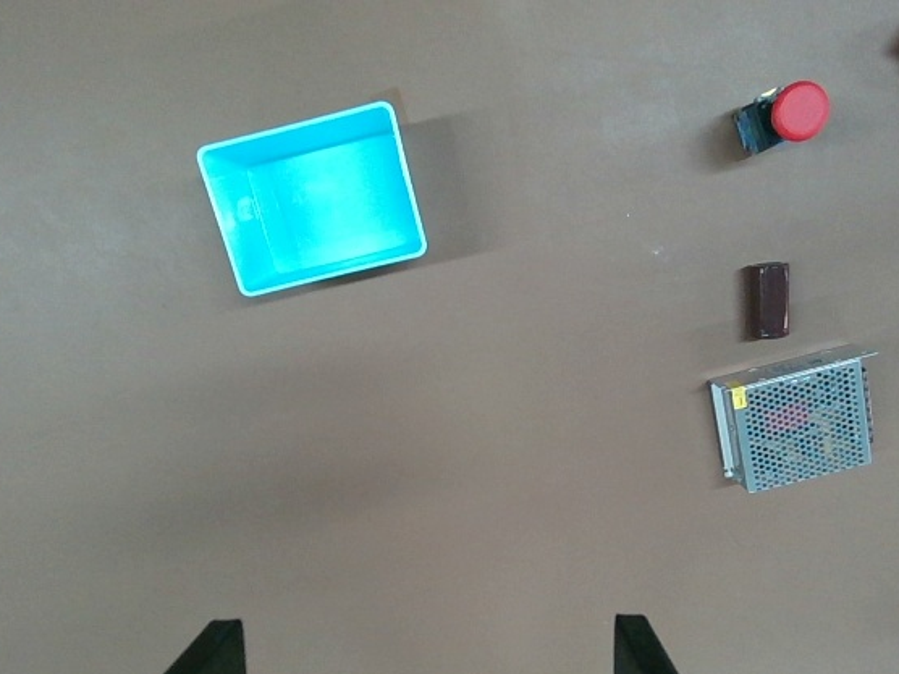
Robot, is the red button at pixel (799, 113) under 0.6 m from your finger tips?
Yes.
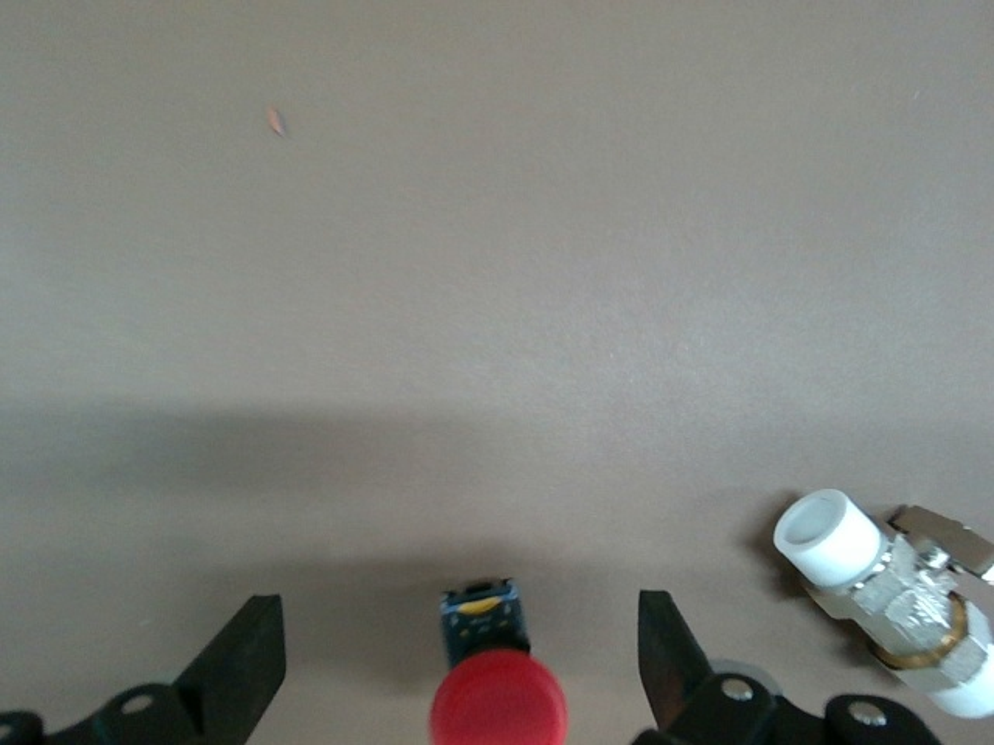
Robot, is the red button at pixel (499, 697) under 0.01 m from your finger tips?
No.
